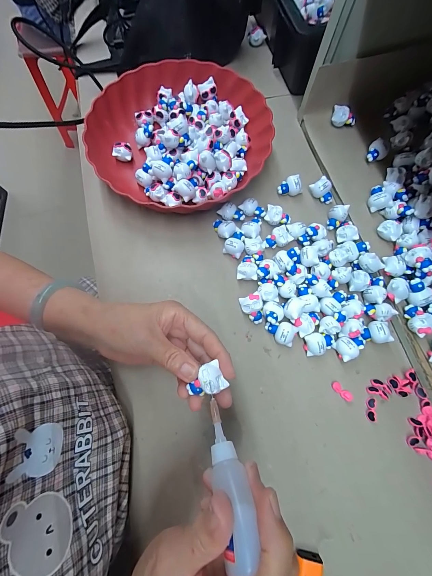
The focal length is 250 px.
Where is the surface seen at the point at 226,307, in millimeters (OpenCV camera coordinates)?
(13, 24, 312)

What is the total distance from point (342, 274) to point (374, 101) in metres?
0.273

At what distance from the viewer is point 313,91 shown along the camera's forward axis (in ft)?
1.132

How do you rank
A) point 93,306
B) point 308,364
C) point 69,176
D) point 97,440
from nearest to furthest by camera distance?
1. point 97,440
2. point 93,306
3. point 308,364
4. point 69,176

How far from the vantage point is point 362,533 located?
24.7cm

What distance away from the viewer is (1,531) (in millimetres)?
149

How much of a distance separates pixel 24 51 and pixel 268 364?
4.393 ft

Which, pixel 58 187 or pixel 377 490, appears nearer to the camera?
pixel 377 490

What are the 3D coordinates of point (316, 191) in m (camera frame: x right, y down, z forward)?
(0.139, -0.133, 0.349)

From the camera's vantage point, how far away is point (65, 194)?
5.297 ft

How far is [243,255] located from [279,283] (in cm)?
6.1

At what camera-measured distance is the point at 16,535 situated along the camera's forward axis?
0.155 metres

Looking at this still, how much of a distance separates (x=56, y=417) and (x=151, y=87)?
44.0 cm

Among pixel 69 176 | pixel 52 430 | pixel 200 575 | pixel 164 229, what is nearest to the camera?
pixel 200 575

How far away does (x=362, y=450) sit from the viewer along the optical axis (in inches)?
10.57

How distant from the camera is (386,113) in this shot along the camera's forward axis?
0.380 meters

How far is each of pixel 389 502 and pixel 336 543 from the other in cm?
6.7

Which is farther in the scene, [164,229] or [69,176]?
[69,176]

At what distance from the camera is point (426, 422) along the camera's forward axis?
0.273 meters

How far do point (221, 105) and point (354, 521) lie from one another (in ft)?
1.747

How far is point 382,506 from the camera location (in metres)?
0.255

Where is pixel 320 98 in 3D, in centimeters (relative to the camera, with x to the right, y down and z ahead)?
(14.5, -26.5, 35.4)

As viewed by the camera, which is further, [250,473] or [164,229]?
[164,229]
